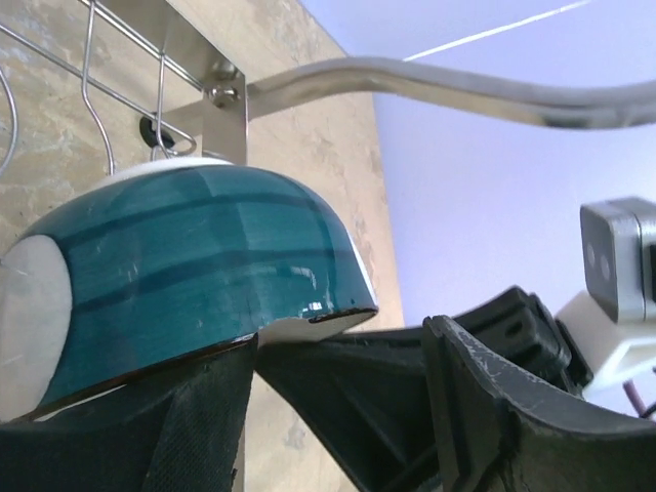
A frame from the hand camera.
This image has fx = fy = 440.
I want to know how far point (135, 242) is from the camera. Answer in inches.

4 in

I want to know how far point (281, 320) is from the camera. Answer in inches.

5 in

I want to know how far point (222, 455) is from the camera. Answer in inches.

4 in

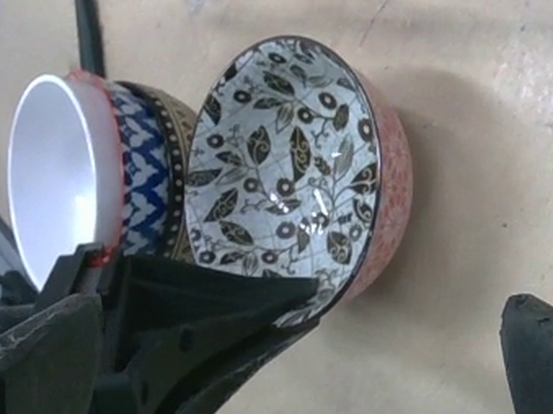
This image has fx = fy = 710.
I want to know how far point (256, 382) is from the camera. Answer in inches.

15 in

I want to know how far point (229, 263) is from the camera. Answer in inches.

13 in

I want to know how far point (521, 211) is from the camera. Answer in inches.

10 in

